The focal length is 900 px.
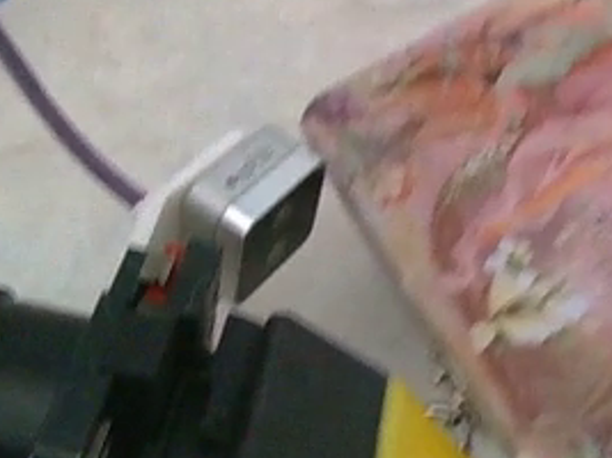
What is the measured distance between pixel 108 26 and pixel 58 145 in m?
0.105

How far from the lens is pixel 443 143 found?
0.285m

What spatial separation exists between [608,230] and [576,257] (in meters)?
0.012

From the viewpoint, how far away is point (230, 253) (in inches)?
10.35

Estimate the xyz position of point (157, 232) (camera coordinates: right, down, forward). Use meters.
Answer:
(-0.039, 0.001, 0.254)

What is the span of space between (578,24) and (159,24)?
0.330 meters

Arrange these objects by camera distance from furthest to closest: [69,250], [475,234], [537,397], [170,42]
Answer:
[170,42] > [69,250] > [475,234] > [537,397]

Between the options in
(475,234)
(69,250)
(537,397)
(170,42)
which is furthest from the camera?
(170,42)

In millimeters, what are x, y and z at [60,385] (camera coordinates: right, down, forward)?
(-50, 32, 200)

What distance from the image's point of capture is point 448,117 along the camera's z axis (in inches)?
11.44

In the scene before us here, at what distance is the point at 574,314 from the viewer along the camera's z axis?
0.229 meters

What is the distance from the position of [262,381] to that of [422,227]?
0.070 metres

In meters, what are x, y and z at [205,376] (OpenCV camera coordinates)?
(-0.024, 0.036, 0.230)

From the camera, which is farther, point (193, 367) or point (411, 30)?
point (411, 30)

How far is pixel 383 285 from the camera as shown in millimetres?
369

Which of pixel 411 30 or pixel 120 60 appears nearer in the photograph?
pixel 411 30

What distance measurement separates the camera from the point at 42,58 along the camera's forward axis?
58.7 cm

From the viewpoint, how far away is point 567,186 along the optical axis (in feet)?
0.838

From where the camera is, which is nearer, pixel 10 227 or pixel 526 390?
pixel 526 390

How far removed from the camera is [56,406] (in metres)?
0.198

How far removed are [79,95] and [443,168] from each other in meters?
0.324

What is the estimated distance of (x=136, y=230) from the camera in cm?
25.5

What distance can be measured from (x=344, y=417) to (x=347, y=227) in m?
0.179
